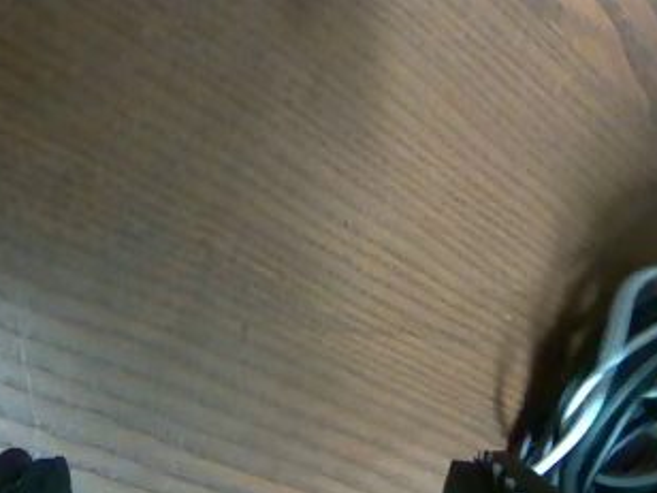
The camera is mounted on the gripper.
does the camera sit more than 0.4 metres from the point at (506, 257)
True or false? false
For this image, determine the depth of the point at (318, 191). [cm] 18.8
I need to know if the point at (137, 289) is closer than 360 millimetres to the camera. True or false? true
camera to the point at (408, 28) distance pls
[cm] 19.0
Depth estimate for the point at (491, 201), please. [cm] 22.2
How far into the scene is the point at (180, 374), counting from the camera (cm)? 18.2
